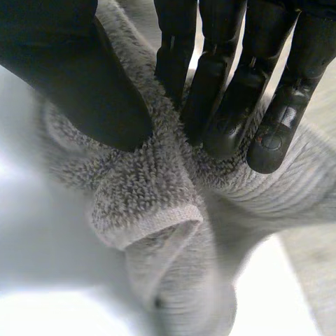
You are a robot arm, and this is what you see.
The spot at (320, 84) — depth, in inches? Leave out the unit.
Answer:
23.5
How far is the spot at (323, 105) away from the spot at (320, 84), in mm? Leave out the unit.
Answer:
51
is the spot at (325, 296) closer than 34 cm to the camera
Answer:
no
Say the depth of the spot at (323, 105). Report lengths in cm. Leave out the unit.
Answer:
58.7
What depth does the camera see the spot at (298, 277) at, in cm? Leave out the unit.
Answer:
56.3
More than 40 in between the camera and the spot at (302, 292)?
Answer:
no
